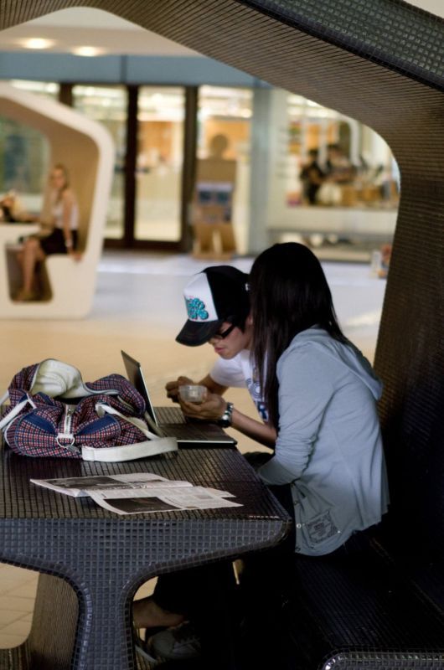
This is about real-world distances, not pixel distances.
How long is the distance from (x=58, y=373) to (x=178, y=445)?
1.37 ft

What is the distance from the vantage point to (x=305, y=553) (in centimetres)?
289

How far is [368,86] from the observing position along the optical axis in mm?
2922

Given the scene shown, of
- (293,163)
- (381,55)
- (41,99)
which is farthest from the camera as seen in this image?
(293,163)

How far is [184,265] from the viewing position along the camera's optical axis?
17.5 m

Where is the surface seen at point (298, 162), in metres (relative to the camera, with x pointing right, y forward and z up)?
(1.38, 19.36, 3.11)

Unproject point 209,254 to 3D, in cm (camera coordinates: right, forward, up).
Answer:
(-21, 1859, 139)

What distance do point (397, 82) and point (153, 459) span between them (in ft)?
3.75

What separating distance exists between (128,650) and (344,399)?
902 mm

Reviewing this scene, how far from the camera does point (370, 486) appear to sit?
2.89 metres

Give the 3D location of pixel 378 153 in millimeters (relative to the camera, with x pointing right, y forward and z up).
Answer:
(2731, 18844, 3170)

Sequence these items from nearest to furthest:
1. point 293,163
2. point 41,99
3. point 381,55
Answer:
point 381,55
point 41,99
point 293,163

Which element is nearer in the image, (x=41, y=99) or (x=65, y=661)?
(x=65, y=661)

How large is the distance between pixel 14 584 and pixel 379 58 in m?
2.45

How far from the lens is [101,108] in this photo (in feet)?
65.3

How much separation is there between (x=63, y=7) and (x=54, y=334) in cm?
710

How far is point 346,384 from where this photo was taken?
286 centimetres

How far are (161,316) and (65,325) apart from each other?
1.10m

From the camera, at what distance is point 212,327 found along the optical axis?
3139 millimetres

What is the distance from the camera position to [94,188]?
1201 centimetres

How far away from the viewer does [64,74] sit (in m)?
19.7

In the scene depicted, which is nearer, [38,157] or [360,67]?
[360,67]
